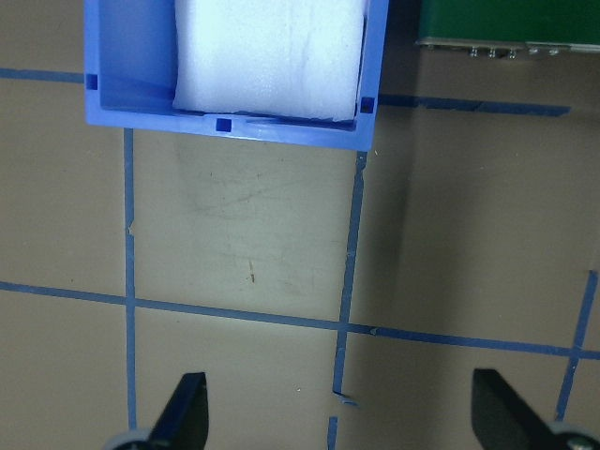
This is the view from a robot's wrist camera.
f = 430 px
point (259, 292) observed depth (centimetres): 46.6
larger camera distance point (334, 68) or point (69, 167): point (69, 167)
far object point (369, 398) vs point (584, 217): point (369, 398)
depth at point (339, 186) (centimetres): 43.1
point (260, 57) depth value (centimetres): 38.9
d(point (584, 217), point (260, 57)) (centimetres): 34.1
